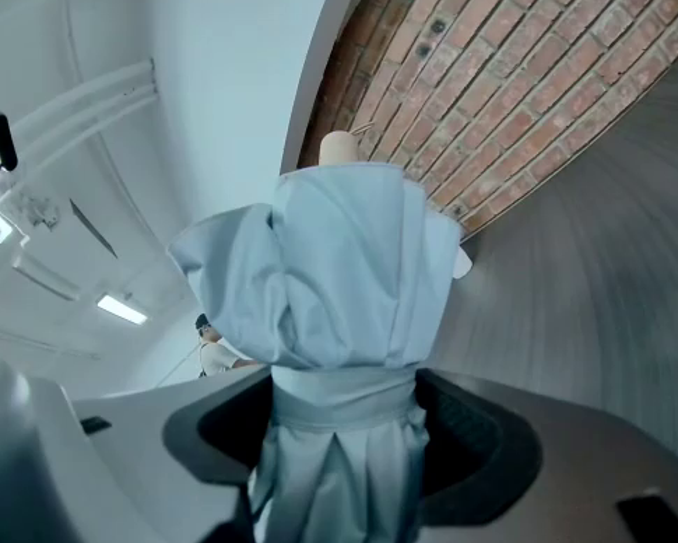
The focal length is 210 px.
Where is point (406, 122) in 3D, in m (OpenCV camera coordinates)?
(0.191, -0.431, 0.517)

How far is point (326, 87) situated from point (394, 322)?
803 millimetres

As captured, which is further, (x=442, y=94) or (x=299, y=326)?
(x=442, y=94)

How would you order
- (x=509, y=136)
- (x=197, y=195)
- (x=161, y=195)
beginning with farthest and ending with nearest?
(x=161, y=195)
(x=197, y=195)
(x=509, y=136)

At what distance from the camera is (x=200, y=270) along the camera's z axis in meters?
0.06

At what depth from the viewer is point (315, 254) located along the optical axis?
0.07m

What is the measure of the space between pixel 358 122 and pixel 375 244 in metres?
0.72

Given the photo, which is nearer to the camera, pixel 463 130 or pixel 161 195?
pixel 463 130

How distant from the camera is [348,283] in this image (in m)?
0.07

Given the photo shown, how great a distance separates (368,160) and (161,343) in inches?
190.68

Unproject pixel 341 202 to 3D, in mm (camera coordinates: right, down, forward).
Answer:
(1, -22, 65)

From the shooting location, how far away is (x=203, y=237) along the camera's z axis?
64 millimetres

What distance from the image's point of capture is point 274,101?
22.23 inches

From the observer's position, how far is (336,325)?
0.07 m

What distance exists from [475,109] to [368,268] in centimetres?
60.8

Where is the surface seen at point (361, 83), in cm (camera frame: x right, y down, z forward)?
(6.2, -56.3, 50.3)

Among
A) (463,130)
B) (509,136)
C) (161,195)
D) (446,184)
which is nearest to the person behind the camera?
(509,136)

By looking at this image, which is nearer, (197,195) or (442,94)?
(442,94)

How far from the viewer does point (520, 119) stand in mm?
333

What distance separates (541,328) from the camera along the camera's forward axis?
0.651ft

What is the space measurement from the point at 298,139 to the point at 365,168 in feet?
2.62

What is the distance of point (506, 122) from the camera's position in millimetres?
359

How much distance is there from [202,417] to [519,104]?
678mm
